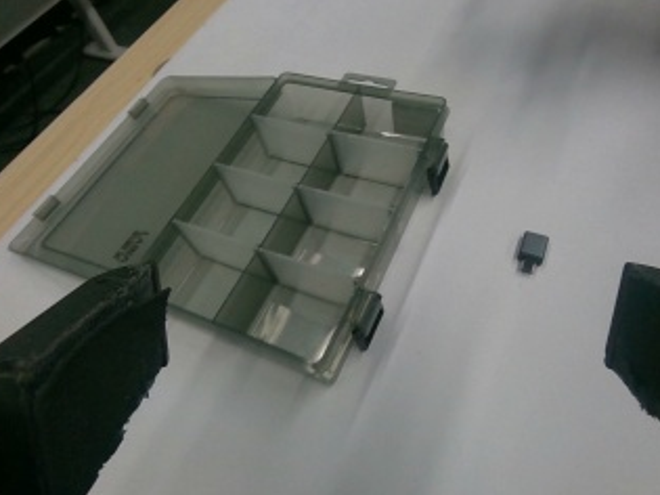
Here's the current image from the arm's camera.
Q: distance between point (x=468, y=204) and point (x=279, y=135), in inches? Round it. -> 6 in.
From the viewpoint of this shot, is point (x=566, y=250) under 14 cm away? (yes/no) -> No.
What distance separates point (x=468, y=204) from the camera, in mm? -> 304 mm.
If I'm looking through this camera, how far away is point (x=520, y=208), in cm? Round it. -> 29 cm.
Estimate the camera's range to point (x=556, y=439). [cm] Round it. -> 22 cm.
